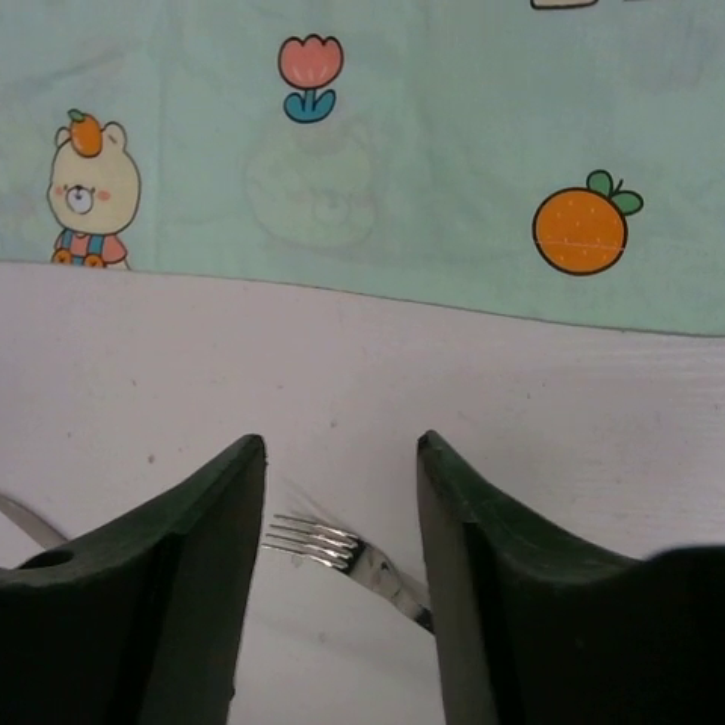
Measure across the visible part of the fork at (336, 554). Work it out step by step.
Actual size ≈ 8.1 cm
Edge pixels: (273, 523), (411, 592)
Size in the image = sqrt((411 - 273)^2 + (592 - 523)^2) = 154 px
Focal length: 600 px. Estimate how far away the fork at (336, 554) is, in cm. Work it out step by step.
Depth = focal length * actual size / size in the image = 600 * 8.1 / 154 = 31.6 cm
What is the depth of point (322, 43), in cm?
25.8
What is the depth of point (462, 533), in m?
0.08
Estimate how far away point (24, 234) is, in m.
0.36
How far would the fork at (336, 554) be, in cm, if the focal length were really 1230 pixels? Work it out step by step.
Depth = focal length * actual size / size in the image = 1230 * 8.1 / 154 = 64.7 cm
